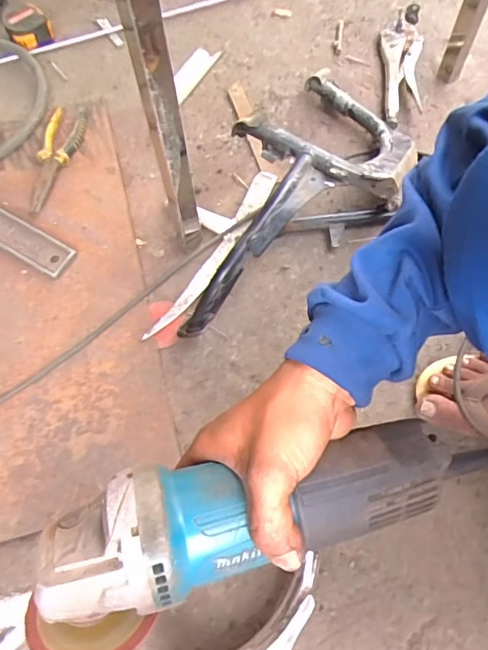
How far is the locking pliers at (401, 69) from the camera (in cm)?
73.2
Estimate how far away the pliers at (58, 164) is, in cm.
67.6
